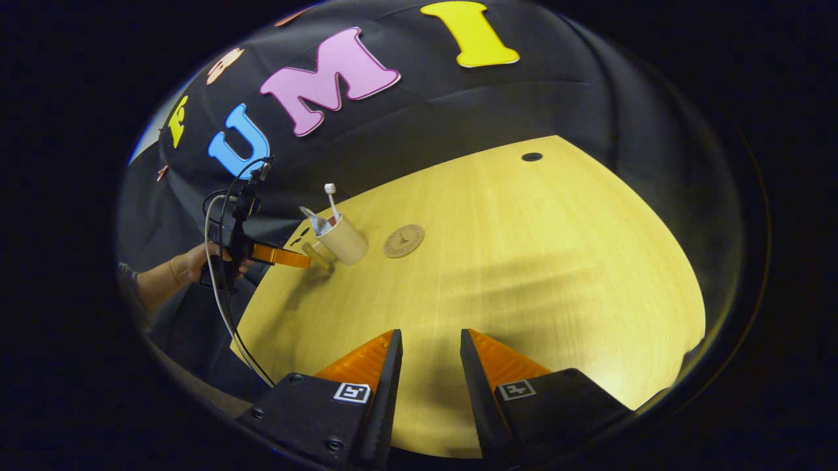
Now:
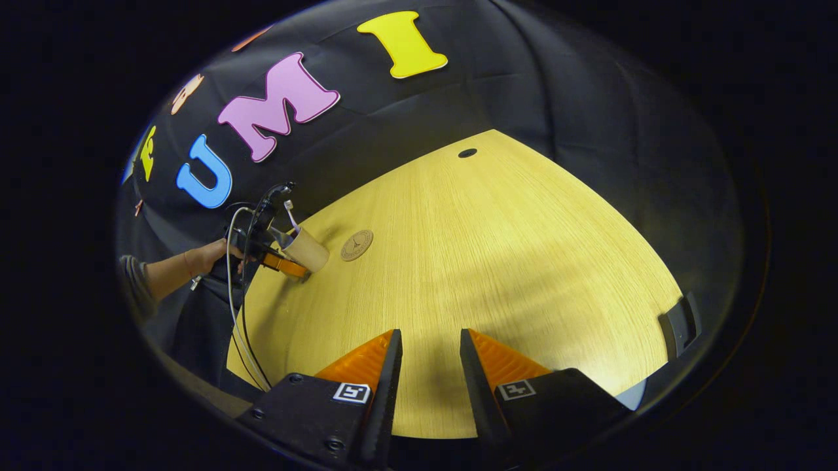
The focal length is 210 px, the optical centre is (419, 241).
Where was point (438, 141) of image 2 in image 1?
[500, 139]
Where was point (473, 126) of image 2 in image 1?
[537, 129]
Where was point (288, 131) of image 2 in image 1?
[338, 107]
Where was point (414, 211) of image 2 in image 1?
[474, 212]
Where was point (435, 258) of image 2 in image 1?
[497, 272]
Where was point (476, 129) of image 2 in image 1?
[540, 132]
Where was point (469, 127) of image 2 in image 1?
[533, 130]
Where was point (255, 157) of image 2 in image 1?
[298, 131]
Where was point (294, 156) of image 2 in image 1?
[341, 134]
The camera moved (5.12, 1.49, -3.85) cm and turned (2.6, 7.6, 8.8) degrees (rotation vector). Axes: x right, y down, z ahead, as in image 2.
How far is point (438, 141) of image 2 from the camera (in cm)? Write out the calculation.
In image 1: (500, 139)
Lens distortion: too large to triangulate
Depth: about 61.2 cm
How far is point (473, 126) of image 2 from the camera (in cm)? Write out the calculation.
In image 1: (537, 129)
Lens distortion: too large to triangulate
Depth: about 57.1 cm
